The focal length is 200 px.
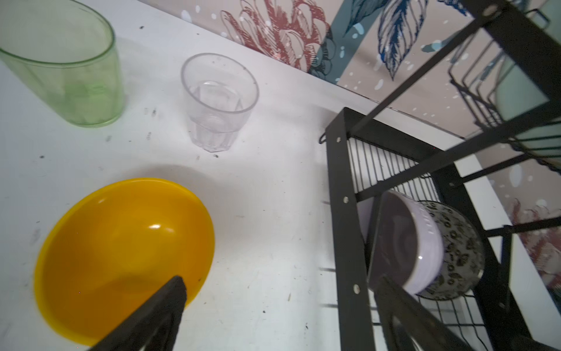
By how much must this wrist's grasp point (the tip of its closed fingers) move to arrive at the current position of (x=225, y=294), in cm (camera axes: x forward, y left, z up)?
(11.6, 5.7, -7.2)

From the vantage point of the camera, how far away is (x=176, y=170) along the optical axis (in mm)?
246

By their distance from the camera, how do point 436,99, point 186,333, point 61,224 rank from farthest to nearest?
point 436,99, point 186,333, point 61,224

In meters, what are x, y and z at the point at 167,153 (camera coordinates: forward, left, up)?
(0.252, 0.143, 0.022)

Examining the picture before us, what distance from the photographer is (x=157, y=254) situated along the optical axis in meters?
0.198

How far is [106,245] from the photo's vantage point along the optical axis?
17.2cm

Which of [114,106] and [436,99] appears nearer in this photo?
[114,106]

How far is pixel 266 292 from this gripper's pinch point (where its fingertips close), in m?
0.154

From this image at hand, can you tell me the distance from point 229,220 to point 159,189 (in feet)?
0.293

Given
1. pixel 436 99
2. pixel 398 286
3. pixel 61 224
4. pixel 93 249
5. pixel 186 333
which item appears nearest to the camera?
pixel 398 286

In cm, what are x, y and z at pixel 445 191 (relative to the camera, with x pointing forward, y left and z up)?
(40.0, -33.7, -3.8)

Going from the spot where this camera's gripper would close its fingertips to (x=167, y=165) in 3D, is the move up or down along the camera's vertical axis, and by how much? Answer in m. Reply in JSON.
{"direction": "up", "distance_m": 0.058}

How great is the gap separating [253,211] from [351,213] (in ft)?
0.407

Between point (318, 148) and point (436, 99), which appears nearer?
point (318, 148)

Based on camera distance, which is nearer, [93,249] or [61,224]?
[61,224]

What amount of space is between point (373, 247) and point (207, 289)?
0.589 ft

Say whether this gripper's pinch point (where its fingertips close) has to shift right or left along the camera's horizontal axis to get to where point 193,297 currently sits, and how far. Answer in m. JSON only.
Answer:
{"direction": "left", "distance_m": 0.067}

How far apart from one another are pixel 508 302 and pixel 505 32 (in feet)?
1.164

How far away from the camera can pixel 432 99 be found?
573 millimetres

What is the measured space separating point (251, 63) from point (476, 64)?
558 millimetres

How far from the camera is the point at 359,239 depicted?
0.218m

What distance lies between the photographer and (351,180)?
0.257 meters

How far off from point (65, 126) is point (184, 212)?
169mm

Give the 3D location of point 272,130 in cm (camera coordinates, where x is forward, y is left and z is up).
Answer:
(33.8, 1.2, 6.6)

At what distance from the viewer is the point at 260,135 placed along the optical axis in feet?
1.058

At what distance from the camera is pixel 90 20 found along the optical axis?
191 millimetres

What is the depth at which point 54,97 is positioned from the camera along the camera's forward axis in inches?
7.06
